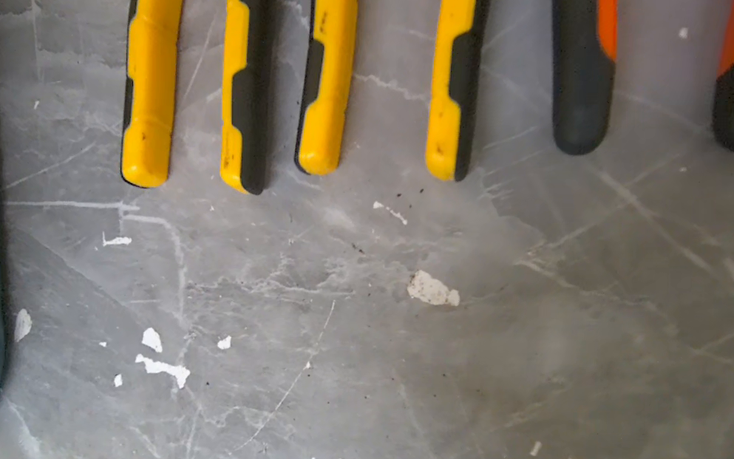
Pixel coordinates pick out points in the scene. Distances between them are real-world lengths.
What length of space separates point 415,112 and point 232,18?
0.206 ft

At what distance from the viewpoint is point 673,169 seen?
140 millimetres

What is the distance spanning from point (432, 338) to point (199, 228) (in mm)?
87

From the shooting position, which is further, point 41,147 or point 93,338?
point 41,147

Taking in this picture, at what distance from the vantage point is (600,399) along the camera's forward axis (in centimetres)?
13.4

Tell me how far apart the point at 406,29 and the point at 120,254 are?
122mm

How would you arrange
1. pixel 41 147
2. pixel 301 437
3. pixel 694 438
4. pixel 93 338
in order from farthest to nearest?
pixel 41 147
pixel 93 338
pixel 301 437
pixel 694 438

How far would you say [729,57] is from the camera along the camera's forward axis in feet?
0.44

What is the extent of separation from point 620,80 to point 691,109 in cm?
1.8

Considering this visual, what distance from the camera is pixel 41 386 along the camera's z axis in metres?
0.18

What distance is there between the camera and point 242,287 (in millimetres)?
164

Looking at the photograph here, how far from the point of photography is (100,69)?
0.636 feet

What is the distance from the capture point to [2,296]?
19.0cm

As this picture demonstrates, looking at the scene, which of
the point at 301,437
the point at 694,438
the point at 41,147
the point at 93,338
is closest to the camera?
the point at 694,438

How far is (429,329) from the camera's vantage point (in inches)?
5.80

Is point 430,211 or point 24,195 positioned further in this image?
point 24,195

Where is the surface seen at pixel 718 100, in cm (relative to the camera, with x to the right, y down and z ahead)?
(8.1, -2.7, 13.5)

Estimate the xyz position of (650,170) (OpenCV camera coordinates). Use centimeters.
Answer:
(7.1, -1.2, 14.2)

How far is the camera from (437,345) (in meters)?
0.15

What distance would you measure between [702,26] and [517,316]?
0.262ft

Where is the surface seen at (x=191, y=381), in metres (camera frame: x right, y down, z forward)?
(-0.061, 0.050, 0.163)

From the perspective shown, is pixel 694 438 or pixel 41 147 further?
pixel 41 147

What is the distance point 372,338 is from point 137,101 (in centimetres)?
10.7
